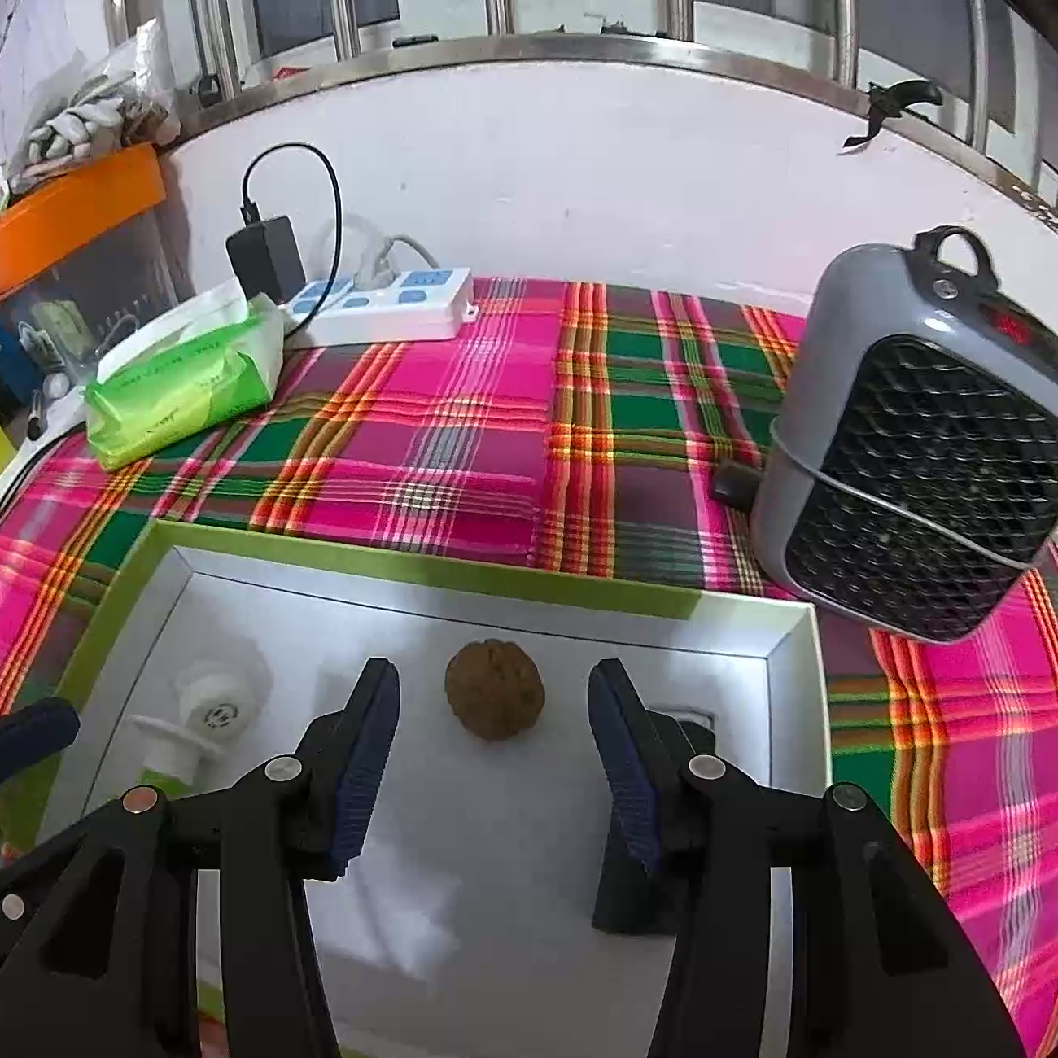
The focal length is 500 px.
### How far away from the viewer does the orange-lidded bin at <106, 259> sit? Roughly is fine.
33 centimetres

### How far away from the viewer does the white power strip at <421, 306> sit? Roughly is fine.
29 centimetres

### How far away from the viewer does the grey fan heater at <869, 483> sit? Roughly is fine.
12 centimetres

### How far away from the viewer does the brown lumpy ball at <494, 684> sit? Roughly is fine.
14 centimetres

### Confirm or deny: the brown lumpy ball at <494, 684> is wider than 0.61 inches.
Yep

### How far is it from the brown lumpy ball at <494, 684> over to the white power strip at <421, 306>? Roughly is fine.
25 centimetres

